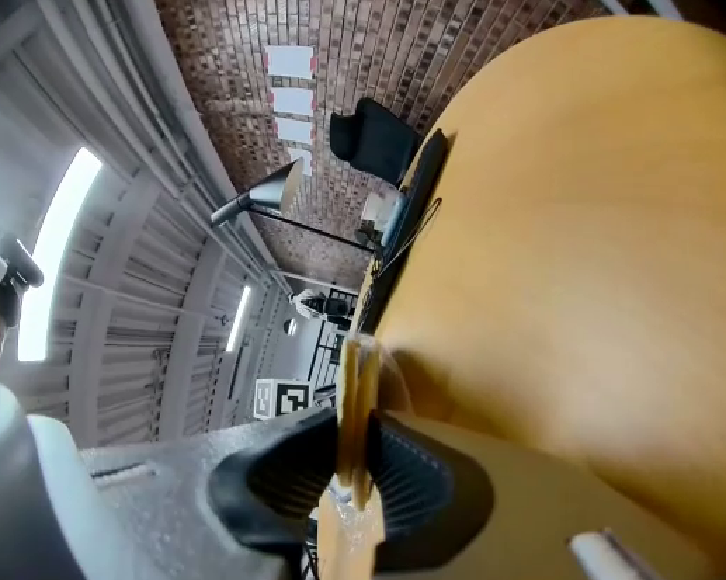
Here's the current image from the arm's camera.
pixel x=273, y=305 minus pixel x=371, y=229 depth: 227 centimeters
camera-nearest of pixel x=294, y=287 and pixel x=367, y=223: Pixel x=367, y=223
pixel x=242, y=413 range from camera: 414 centimeters
less depth (pixel x=346, y=197 vs pixel x=444, y=166): Pixel x=444, y=166
pixel x=273, y=305 ↔ pixel x=242, y=413 distance: 277 centimeters
point-to-point distance pixel x=367, y=223–pixel x=294, y=287: 335 centimeters
